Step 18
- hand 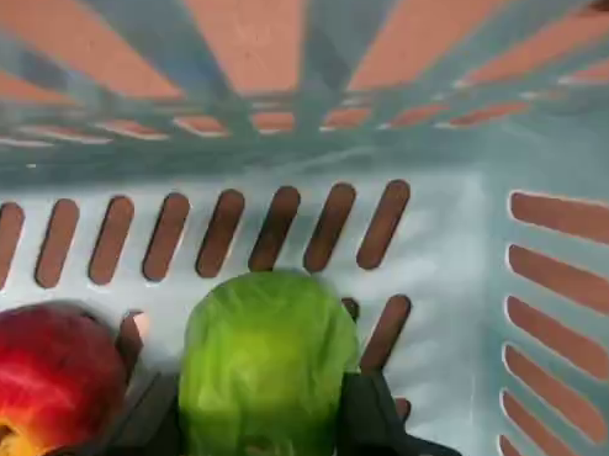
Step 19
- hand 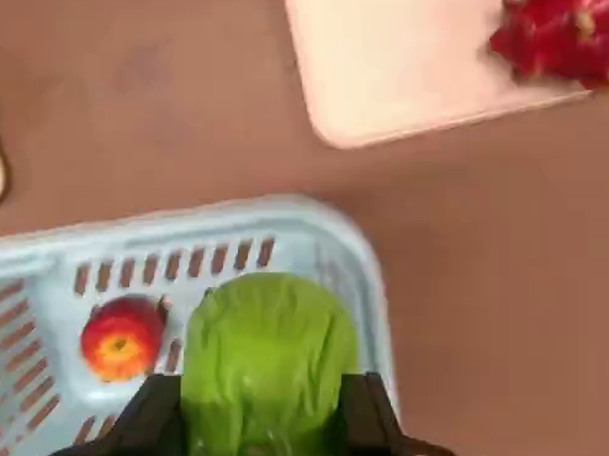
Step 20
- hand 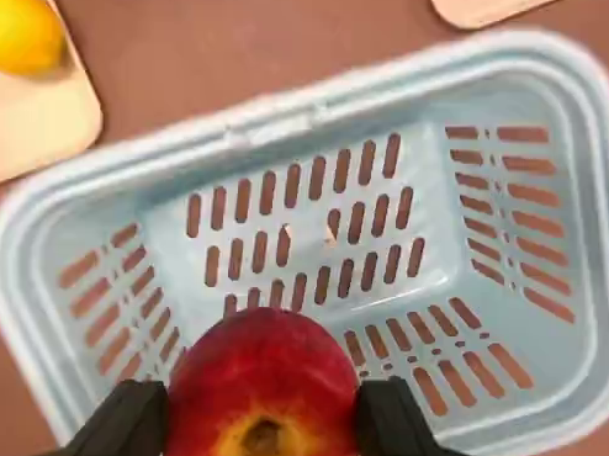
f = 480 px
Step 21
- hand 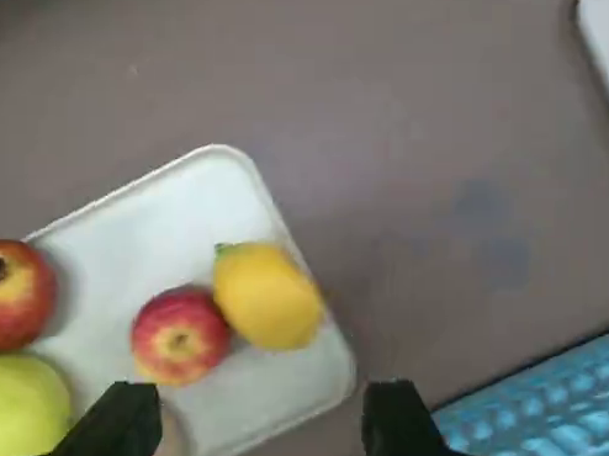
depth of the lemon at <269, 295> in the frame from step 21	30.7 cm.
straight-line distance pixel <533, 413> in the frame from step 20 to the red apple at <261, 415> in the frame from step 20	22.6 cm.
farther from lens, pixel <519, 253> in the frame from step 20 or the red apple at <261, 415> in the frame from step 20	Pixel <519, 253> in the frame from step 20.
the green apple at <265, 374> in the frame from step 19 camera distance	12.1 cm.
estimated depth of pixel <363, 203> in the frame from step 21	37.1 cm.
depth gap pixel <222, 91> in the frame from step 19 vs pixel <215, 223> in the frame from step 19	15.9 cm.
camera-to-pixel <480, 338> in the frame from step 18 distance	19.6 cm.
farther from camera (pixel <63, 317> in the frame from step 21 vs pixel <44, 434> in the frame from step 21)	Pixel <63, 317> in the frame from step 21.
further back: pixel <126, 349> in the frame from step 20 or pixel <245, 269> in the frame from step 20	Pixel <245, 269> in the frame from step 20.
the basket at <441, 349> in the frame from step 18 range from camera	20.1 cm.
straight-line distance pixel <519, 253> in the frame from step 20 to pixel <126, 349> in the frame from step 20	27.6 cm.
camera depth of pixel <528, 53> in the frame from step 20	22.4 cm.
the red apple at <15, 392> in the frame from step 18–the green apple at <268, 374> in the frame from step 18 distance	8.1 cm.
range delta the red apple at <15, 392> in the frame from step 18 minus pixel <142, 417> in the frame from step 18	2.6 cm.
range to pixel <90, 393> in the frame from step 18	15.4 cm.
